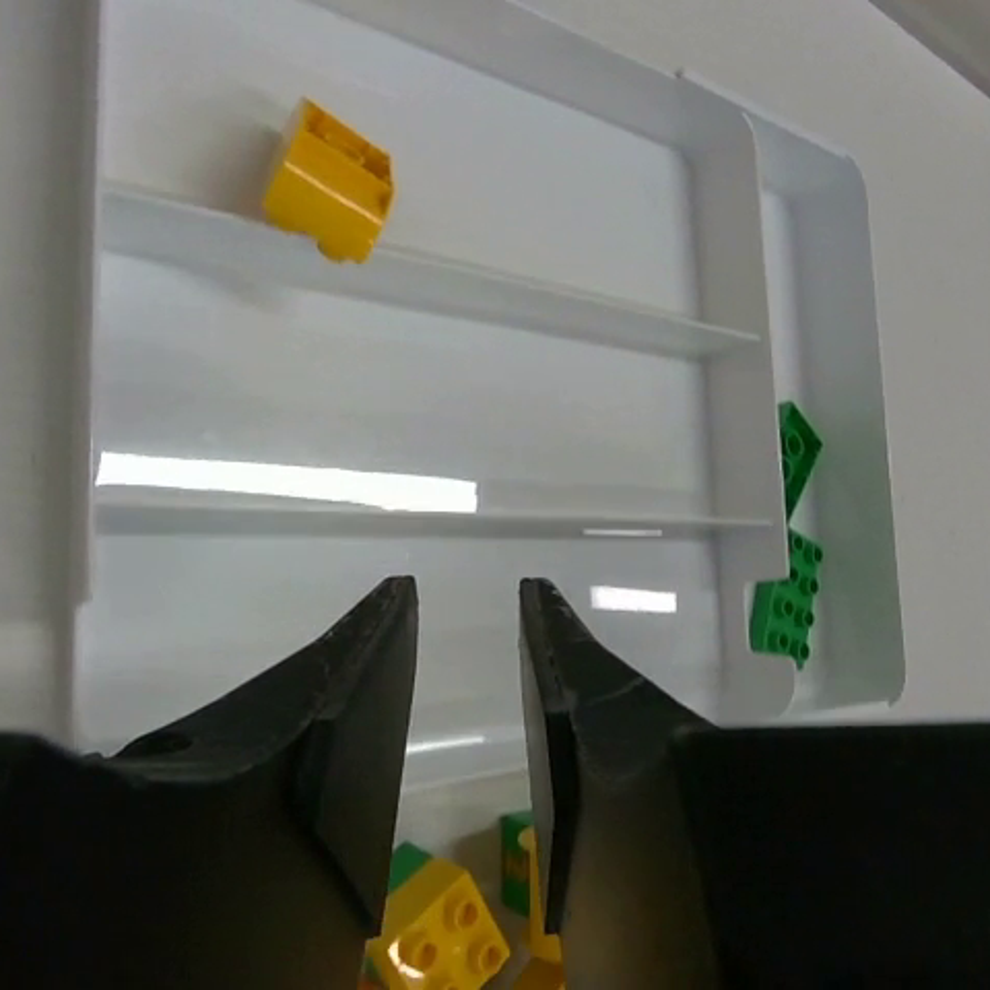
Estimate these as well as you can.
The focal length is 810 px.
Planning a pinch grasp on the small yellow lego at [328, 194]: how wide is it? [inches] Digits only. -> 1.3
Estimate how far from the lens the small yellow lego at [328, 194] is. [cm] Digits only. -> 21.7
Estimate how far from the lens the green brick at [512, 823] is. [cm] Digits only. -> 28.4
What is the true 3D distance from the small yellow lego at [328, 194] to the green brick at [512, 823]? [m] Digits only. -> 0.213
